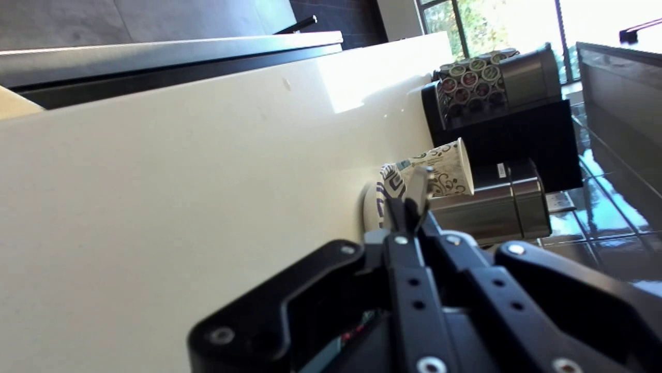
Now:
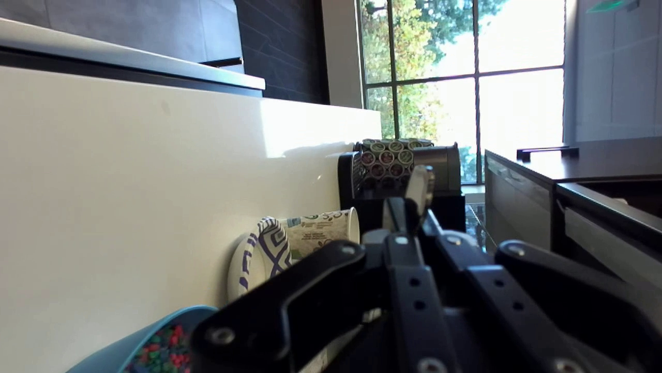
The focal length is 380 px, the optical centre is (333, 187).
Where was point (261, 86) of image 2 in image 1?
[339, 39]
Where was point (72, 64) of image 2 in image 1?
[208, 67]
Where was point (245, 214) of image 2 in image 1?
[358, 166]
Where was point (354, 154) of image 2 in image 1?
[435, 84]
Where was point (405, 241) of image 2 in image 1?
on the gripper
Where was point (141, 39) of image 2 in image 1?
[203, 24]
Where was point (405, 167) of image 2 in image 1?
[492, 84]
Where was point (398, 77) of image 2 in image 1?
out of view
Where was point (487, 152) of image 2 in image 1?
[580, 44]
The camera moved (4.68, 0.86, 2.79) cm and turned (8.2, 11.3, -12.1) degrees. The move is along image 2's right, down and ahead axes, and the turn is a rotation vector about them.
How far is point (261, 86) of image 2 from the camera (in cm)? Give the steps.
Same point in image 1: (339, 39)
Lens distortion: small
Without the rotation = (339, 39) rotated by (-8.2, -11.3, 12.1) degrees = (290, 94)
Parallax in x = 290 - 261 = 29 px
Pixels from centre = 290 - 333 = -43 px
Depth = (focal length * move right - pixels from centre * move ahead) / parallax = (380 * 4.68 - (-43) * 2.79) / 29 = (1778.4 - (-119.97)) / 29 = 1898.37 / 29 = 65.5 cm
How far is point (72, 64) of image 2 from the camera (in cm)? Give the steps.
Same point in image 1: (208, 67)
Lens distortion: small
Without the rotation = (208, 67) rotated by (-8.2, -11.3, 12.1) degrees = (150, 85)
Parallax in x = 150 - 72 = 78 px
Pixels from centre = 150 - 333 = -183 px
Depth = (focal length * move right - pixels from centre * move ahead) / parallax = (380 * 4.68 - (-183) * 2.79) / 78 = (1778.4 - (-510.57)) / 78 = 2288.97 / 78 = 29.3 cm
